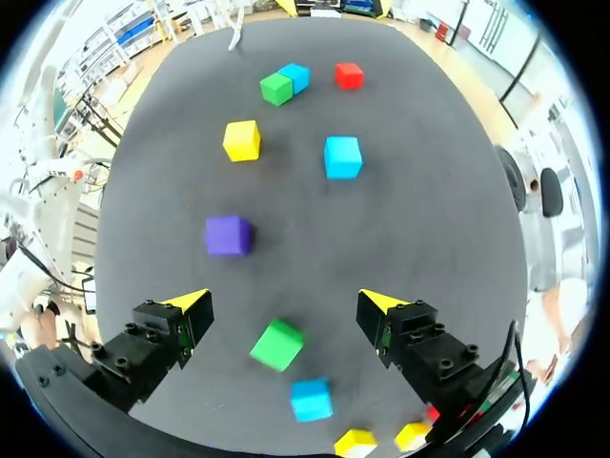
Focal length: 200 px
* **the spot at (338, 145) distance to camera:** 17 cm.
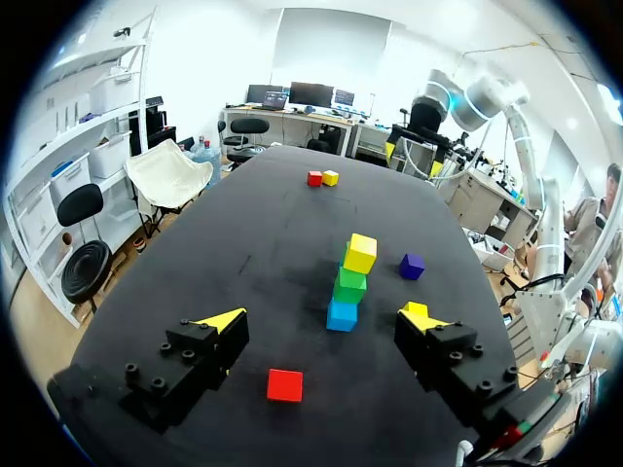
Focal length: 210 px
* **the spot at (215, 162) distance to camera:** 168 cm.
